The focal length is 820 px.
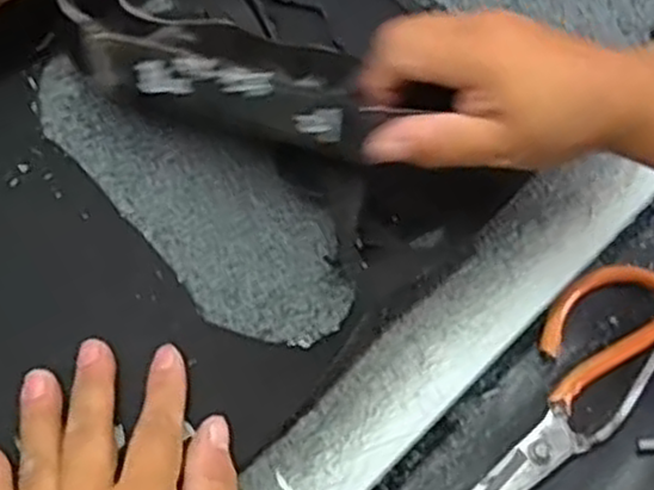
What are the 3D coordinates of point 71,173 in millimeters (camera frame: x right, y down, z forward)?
(-133, -38, 436)

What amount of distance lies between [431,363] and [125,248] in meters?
0.165

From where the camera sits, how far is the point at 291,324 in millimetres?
420

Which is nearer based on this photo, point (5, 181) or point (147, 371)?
point (147, 371)

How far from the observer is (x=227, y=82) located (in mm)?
392

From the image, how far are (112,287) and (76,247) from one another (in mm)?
29

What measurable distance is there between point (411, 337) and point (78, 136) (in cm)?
21.2

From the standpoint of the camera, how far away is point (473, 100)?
14.27 inches

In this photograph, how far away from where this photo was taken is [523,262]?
1.447 feet

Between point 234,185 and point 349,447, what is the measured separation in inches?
6.01

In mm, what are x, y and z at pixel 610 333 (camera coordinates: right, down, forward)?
(161, 49, 461)

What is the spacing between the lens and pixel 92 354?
0.389 meters

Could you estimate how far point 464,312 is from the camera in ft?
1.401

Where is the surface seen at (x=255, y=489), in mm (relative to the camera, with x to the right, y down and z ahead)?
(-31, 110, 385)

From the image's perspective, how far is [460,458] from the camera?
43.0 cm

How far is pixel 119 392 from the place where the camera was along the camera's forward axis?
1.270ft

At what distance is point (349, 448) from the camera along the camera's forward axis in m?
0.395

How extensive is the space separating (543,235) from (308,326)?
0.140m

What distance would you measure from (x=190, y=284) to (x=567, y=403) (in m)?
0.207
